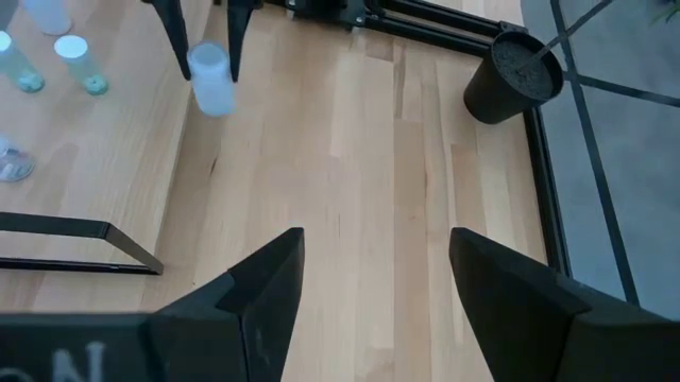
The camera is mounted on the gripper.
If the white bottle at (208,57) were nudged slightly to the left in the image, would the gap between it and the small whitish bottle at (17,163) in the photo shrink? Format: JSON
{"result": "yes"}
Viewed in portrait after an anticlockwise quarter-turn, does the white bottle at (208,57) lie toward the bottom or top? Format: JSON
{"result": "bottom"}
In OpenGL-style texture coordinates with v = 0 at the bottom of the image, which has the smaller v, the small whitish bottle at (17,163) or the white bottle at (208,57)? Format: JSON
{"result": "the small whitish bottle"}
To hide the small whitish bottle at (17,163), which half of the photo should you cover, the right or left? Format: JSON
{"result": "left"}
